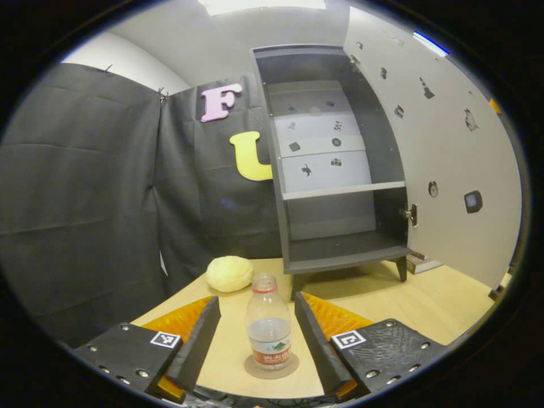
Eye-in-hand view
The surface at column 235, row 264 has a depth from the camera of 0.59 m.
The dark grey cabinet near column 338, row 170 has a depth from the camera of 0.72 m.
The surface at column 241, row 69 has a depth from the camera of 1.91 m.
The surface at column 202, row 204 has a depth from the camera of 0.95 m.
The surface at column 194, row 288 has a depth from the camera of 0.60 m.
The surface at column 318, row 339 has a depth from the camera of 0.07 m.
